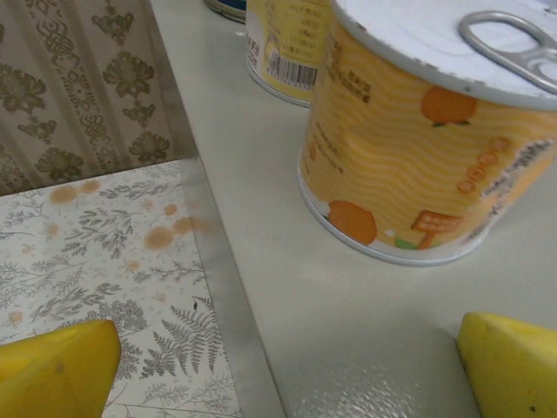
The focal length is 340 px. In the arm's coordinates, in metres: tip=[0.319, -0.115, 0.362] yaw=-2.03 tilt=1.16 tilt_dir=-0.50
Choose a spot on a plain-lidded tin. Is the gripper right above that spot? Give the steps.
Plain-lidded tin: at (428, 137)
Going straight down, the gripper lands at: (288, 333)
Offset right in the image ~ 0.028 m
Offset up in the image ~ 0.027 m
Image right, in the arm's axes = (cos(yaw), sin(yaw)) = (cos(-2.03), sin(-2.03)) = (-0.443, -0.896)
Image up, in the arm's axes = (-sin(yaw), cos(yaw)) = (0.896, -0.443)
Move = offset right * image right + offset up * image up = 0.028 * (-0.443, -0.896) + 0.027 * (0.896, -0.443) = (0.012, -0.037) m
Target = tip + move = (0.319, -0.115) + (0.012, -0.037) = (0.331, -0.152) m
Distance to move = sqrt(0.012**2 + (-0.037)**2) = 0.039 m
Lined up (within 0.02 m)? 0.039 >= 0.02, so no
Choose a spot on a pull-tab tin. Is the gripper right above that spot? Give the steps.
Pull-tab tin: at (525, 63)
Going straight down, the gripper lands at: (288, 333)
Offset right in the image ~ 0.044 m
Offset up in the image ~ 0.034 m
Image right, in the arm's axes = (cos(yaw), sin(yaw)) = (cos(-2.03), sin(-2.03)) = (-0.443, -0.896)
Image up, in the arm's axes = (-sin(yaw), cos(yaw)) = (0.896, -0.443)
Move = offset right * image right + offset up * image up = 0.044 * (-0.443, -0.896) + 0.034 * (0.896, -0.443) = (0.011, -0.054) m
Target = tip + move = (0.319, -0.115) + (0.011, -0.054) = (0.330, -0.169) m
Distance to move = sqrt(0.011**2 + (-0.054)**2) = 0.055 m
Lined up (within 0.02 m)? 0.055 >= 0.02, so no
